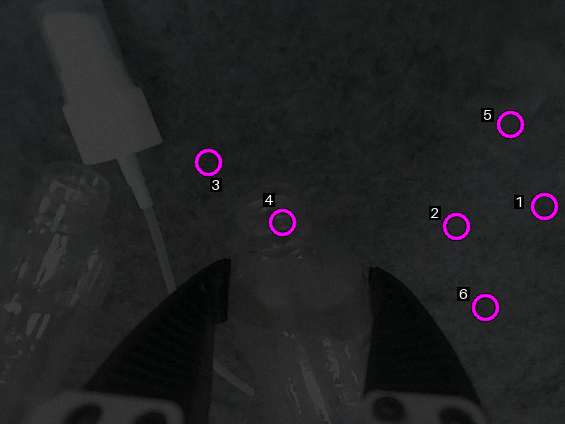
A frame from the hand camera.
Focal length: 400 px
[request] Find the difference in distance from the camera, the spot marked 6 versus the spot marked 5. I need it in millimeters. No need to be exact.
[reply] 24
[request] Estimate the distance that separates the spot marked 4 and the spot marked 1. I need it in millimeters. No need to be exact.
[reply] 91
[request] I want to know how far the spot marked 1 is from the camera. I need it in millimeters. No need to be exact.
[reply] 139
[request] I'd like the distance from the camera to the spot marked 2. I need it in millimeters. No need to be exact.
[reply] 142
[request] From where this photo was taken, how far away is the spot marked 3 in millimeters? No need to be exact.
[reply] 135
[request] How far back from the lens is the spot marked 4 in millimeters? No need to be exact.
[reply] 130
